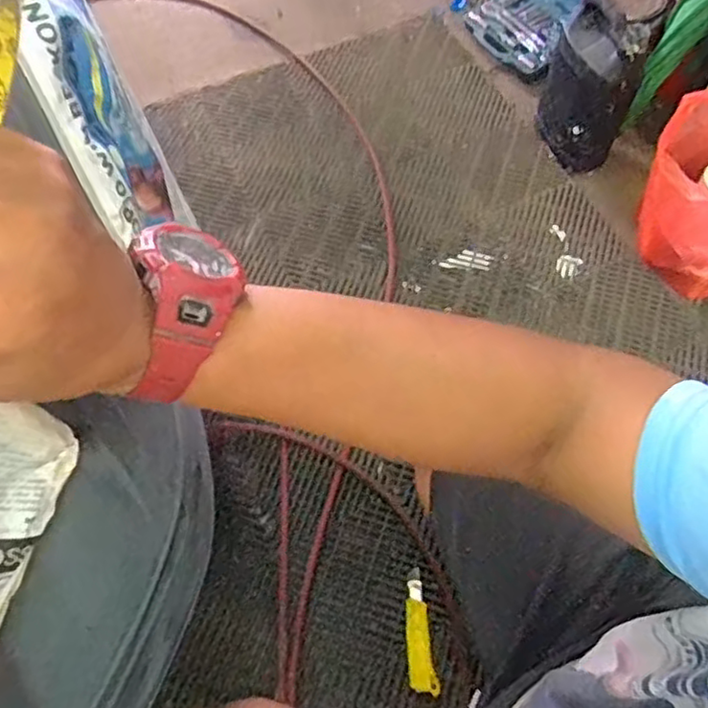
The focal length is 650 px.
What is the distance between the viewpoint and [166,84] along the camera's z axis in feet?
5.134

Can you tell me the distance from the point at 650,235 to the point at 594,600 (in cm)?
77.4

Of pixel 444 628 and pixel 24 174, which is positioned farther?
pixel 444 628

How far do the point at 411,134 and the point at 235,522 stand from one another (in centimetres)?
86.6

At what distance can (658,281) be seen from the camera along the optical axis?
1.143m

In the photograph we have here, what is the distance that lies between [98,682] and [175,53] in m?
1.518

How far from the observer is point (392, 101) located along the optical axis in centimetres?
141.3

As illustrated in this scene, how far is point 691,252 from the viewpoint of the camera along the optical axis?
3.521 ft

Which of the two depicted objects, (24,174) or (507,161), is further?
(507,161)

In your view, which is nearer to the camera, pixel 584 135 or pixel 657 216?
pixel 657 216

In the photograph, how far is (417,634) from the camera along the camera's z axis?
2.982 ft

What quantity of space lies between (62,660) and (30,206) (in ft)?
1.031

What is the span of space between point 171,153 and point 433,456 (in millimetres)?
1235

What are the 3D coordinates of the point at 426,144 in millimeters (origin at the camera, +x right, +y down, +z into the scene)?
(157, -444, 1348)

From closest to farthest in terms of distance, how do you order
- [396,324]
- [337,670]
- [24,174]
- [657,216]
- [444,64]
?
[24,174] < [396,324] < [337,670] < [657,216] < [444,64]

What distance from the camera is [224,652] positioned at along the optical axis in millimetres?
918

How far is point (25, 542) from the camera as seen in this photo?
378 mm

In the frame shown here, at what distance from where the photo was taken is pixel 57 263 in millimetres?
223

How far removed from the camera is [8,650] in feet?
1.288

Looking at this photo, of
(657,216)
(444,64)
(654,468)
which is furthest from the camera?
(444,64)

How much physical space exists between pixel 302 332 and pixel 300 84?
1.285 meters

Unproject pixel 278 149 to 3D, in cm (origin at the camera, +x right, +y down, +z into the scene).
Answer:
(-15.5, -42.9, 136.4)

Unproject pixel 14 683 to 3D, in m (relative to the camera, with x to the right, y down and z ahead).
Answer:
(-0.194, 0.190, 0.395)
